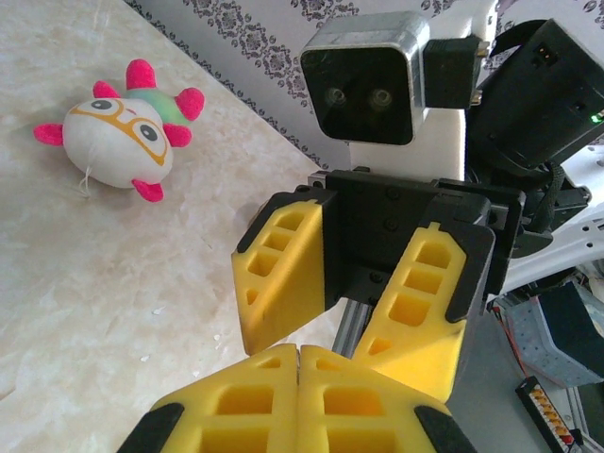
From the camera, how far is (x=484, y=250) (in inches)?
4.83

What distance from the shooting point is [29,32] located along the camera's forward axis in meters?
0.513

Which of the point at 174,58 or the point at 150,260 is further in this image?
the point at 174,58

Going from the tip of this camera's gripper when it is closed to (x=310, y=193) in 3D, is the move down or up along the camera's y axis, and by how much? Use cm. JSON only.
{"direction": "up", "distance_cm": 5.0}

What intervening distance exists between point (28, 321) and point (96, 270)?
0.252 feet

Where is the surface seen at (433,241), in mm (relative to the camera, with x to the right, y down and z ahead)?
(48, 4, 130)

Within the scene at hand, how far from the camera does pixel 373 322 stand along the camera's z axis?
0.114 metres

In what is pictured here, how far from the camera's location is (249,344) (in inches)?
5.03

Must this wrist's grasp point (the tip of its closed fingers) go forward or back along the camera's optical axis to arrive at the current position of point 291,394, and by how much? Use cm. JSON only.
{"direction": "back", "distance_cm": 2.6}

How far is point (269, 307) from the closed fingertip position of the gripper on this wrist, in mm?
41

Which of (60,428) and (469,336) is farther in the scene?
(60,428)

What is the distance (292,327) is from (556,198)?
0.202 meters

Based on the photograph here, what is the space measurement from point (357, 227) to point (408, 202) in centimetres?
2.9

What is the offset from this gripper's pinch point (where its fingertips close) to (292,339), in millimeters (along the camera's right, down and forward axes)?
(-6, 107, 386)

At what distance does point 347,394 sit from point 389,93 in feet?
0.339

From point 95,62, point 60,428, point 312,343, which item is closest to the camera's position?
point 60,428

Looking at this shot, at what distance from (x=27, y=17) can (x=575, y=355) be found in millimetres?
1086

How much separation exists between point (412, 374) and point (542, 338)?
78.4cm

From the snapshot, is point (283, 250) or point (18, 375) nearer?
point (283, 250)

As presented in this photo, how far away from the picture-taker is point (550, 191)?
234mm

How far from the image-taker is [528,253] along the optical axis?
0.259m

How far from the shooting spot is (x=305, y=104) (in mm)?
749

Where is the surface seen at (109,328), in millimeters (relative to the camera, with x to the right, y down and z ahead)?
(-185, 99, 367)

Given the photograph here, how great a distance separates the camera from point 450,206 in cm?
14.0

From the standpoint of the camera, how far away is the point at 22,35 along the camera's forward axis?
0.502m

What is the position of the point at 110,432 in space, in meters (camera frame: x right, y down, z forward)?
(-0.162, 0.178, 0.322)

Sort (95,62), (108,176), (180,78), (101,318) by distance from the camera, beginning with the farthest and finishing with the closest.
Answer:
(180,78) → (95,62) → (108,176) → (101,318)
